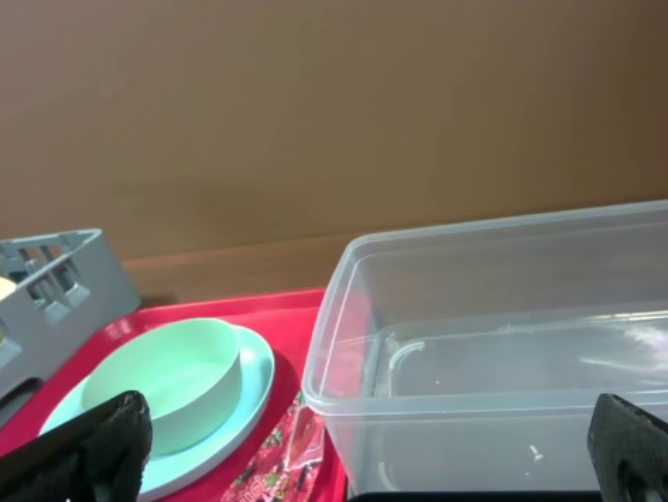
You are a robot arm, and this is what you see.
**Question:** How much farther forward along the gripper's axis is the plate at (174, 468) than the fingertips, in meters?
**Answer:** 0.14 m.

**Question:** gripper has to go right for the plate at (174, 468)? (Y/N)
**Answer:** N.

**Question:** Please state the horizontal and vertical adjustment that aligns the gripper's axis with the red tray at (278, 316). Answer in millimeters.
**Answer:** 96 mm to the left, 189 mm down.

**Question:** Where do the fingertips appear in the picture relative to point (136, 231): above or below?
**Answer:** Below.

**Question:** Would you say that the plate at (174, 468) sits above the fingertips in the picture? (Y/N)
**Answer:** N.

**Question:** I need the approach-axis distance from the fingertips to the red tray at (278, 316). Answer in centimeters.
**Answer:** 33 cm.

